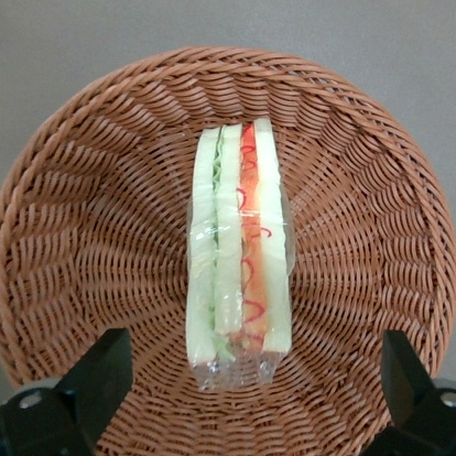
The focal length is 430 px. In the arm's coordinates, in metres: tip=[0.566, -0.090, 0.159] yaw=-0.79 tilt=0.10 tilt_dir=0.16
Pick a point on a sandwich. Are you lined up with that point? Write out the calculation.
Sandwich: at (239, 249)
Going straight down, the gripper lands at: (260, 307)
Gap right in the image ≈ -0.011 m
Gap up in the image ≈ 0.023 m
Image right, in the arm's axes = (cos(yaw), sin(yaw)) = (cos(-0.79), sin(-0.79)) = (0.704, -0.710)
Image up, in the arm's axes = (-sin(yaw), cos(yaw)) = (0.710, 0.704)
Move = gap right × image right + gap up × image up = -0.011 × (0.704, -0.710) + 0.023 × (0.710, 0.704) = (0.009, 0.024) m
Goal = tip + move = (0.566, -0.090) + (0.009, 0.024) = (0.575, -0.066) m
Distance to move = √(0.009² + 0.024²) = 0.026 m
Lined up (within 0.02 m)? 0.026 ≥ 0.02, so no
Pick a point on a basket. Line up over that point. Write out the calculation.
Basket: at (68, 216)
Going straight down, the gripper lands at: (260, 307)
Gap right in the image ≈ -0.129 m
Gap up in the image ≈ 0.032 m
Image right, in the arm's axes = (cos(yaw), sin(yaw)) = (cos(-0.79), sin(-0.79)) = (0.704, -0.710)
Image up, in the arm's axes = (-sin(yaw), cos(yaw)) = (0.710, 0.704)
Move = gap right × image right + gap up × image up = -0.129 × (0.704, -0.710) + 0.032 × (0.710, 0.704) = (-0.068, 0.114) m
Goal = tip + move = (0.566, -0.090) + (-0.068, 0.114) = (0.498, 0.024) m
Distance to move = √((-0.068)² + 0.114²) = 0.133 m
Already lined up (within 0.02 m)? 0.133 ≥ 0.02, so no
